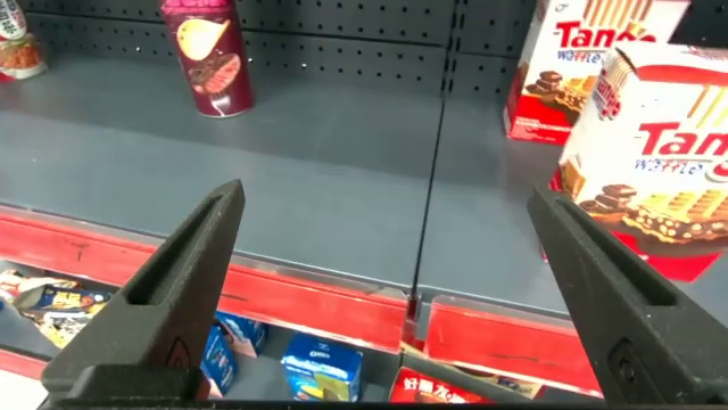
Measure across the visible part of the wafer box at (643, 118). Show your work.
Actual size ≈ 12.5 cm
Opposite edges: (643, 42), (643, 251)
Size in the image = 251 - 42 = 209 px
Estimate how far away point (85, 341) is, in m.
0.067
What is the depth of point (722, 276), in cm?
25.1
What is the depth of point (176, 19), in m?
0.345
